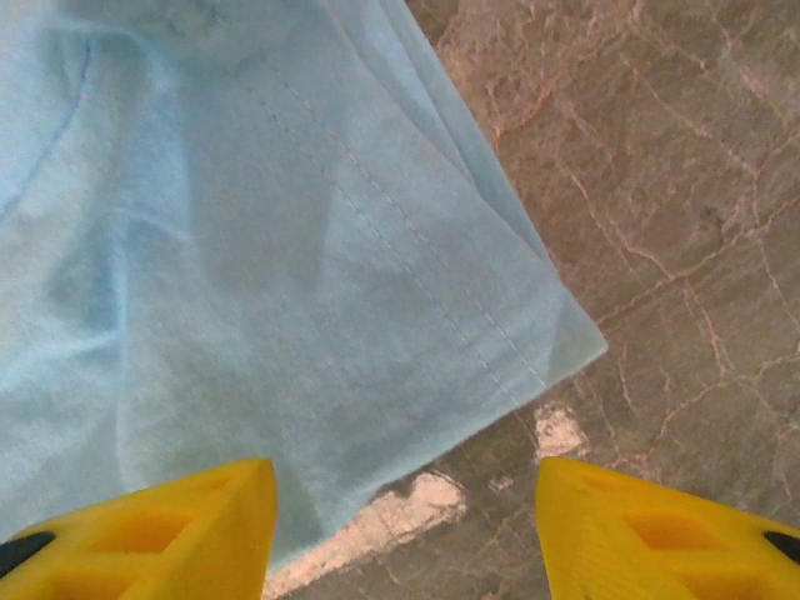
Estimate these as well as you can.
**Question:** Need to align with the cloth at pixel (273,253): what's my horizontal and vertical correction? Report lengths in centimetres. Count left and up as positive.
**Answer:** 2.9, 3.5

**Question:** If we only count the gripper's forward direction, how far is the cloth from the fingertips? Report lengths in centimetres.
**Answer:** 3.0

